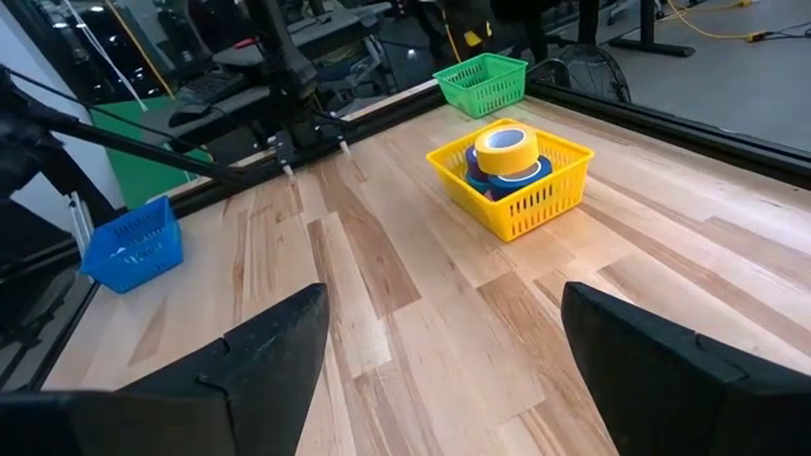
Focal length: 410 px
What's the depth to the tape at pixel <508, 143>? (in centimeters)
about 41.1 centimeters

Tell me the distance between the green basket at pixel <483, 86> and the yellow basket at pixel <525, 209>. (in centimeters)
about 33.3 centimeters

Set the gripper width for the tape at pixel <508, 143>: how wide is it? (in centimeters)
about 5.7 centimeters

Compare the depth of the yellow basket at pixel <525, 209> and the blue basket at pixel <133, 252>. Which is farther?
the blue basket

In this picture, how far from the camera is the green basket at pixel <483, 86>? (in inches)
about 25.1 inches

